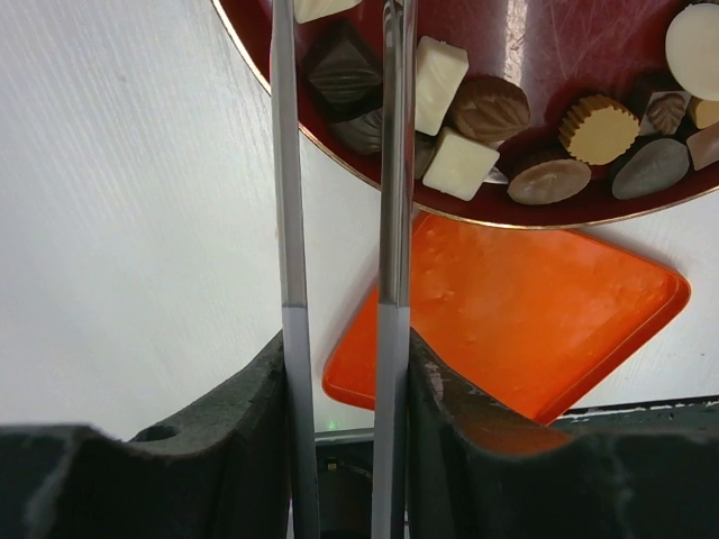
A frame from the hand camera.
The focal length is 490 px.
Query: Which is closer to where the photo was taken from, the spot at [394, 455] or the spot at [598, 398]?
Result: The spot at [394, 455]
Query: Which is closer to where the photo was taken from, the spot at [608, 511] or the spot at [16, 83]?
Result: The spot at [608, 511]
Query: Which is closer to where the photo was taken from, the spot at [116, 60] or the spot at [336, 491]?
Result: The spot at [116, 60]
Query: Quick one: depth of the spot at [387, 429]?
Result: Roughly 4.3 inches
